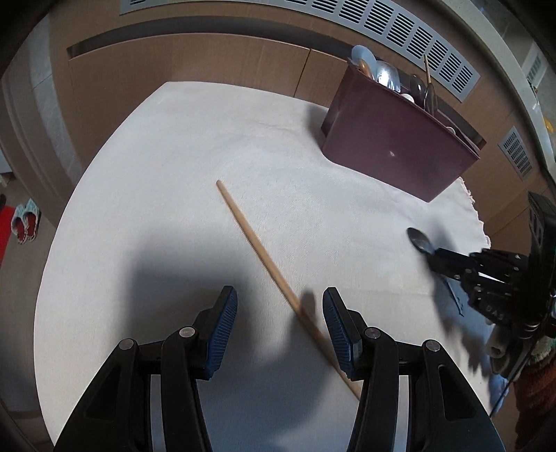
### Which is nearer to us in this shot, the maroon utensil holder at 395,139 or the single wooden chopstick at 256,247?
The single wooden chopstick

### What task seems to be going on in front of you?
Utensils seem to be getting sorted into a container.

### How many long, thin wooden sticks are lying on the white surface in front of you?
Just one

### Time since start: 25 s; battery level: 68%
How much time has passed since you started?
25 seconds have passed since the start.

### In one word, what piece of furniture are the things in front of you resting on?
Table

